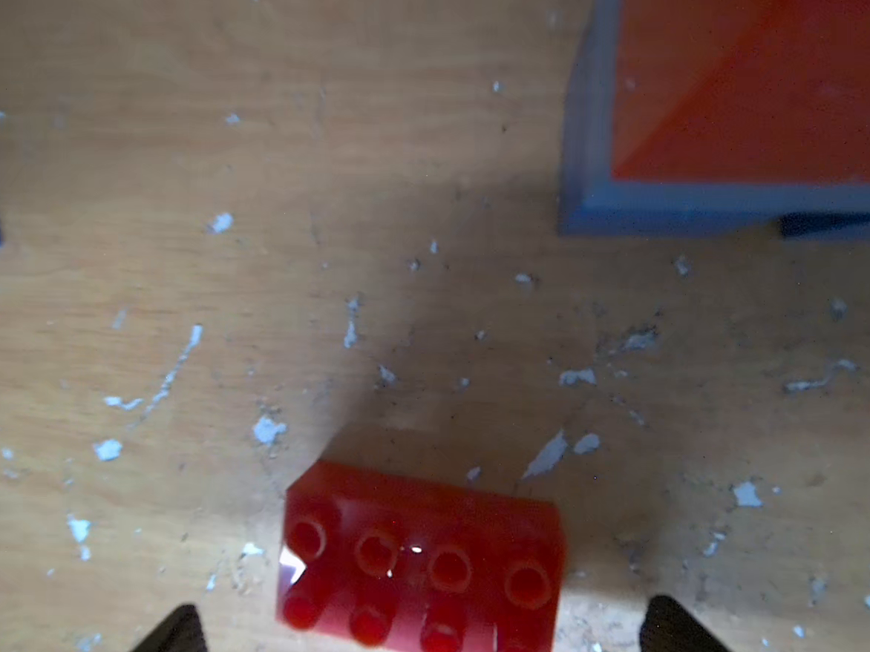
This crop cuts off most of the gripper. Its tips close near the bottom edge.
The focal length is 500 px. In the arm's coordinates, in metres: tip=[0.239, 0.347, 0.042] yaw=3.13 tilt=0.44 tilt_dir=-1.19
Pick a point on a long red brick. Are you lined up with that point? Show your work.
Long red brick: pixel (423, 572)
Going straight down, the gripper lands at: (427, 586)
Gap right in the picture ≈ -0.001 m
Gap up in the picture ≈ 0.003 m
Picture right, in the arm's axes = (cos(yaw), sin(yaw)) = (cos(3.13), sin(3.13)) = (-1.000, 0.012)
Picture up, in the arm's axes = (-sin(yaw), cos(yaw)) = (-0.012, -1.000)
Move = gap right × picture right + gap up × picture up = -0.001 × (-1.000, 0.012) + 0.003 × (-0.012, -1.000) = (0.001, -0.003) m
Target = tip + move = (0.239, 0.347) + (0.001, -0.003) = (0.240, 0.344) m
Length of the move = √(0.001² + (-0.003)²) = 0.003 m
Lined up (within 0.02 m)? 0.003 < 0.02, so yes
